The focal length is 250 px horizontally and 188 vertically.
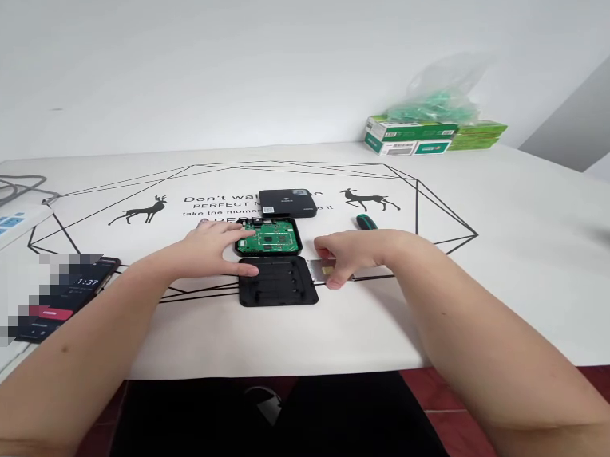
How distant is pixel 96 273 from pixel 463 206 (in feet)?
2.256

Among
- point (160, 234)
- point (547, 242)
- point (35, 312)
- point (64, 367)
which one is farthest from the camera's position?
point (547, 242)

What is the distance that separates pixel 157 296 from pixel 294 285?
18.2 cm

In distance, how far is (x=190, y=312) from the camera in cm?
30.2

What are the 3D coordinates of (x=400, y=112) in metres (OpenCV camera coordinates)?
(0.242, -0.409, 0.757)

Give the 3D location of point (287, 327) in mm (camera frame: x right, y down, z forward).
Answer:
(-23, 160, 313)

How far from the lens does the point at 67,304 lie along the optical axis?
27.3cm

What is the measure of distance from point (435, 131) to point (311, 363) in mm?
794

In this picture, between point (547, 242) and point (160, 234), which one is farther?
point (547, 242)

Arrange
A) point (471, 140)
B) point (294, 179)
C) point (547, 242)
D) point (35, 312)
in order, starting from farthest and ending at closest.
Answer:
1. point (471, 140)
2. point (294, 179)
3. point (547, 242)
4. point (35, 312)

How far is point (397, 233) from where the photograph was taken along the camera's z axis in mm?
320

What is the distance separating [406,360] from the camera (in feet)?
1.035

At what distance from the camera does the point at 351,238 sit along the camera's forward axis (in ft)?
1.115

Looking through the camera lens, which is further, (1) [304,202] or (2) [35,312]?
(1) [304,202]

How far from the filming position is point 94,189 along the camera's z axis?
1.711 feet

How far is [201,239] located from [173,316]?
13.5 centimetres

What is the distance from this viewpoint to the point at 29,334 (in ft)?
0.783

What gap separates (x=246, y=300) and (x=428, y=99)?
86.0cm

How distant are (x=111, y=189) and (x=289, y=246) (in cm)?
48.4

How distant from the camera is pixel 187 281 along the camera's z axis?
1.139 ft

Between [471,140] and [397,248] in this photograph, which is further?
[471,140]

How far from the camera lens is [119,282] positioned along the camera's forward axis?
9.43 inches

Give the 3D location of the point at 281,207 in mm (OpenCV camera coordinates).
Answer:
(-46, -54, 493)
